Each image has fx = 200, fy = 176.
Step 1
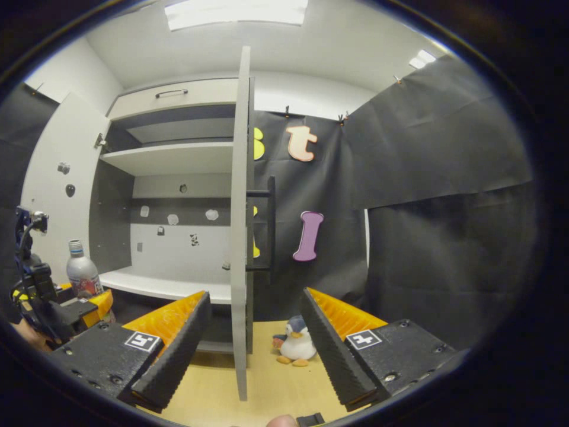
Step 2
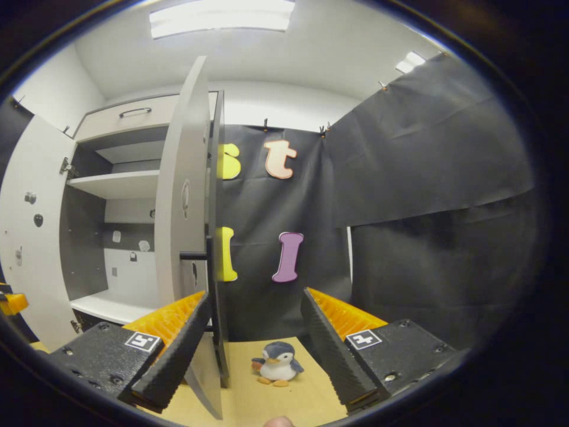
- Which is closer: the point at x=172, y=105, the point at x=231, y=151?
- the point at x=172, y=105
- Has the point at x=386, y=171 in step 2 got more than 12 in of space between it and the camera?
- yes
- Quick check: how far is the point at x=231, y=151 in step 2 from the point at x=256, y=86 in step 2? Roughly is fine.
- 49 in
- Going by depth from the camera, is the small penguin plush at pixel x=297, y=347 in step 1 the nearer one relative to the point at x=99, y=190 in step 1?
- no
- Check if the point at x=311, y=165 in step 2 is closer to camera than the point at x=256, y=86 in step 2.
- yes
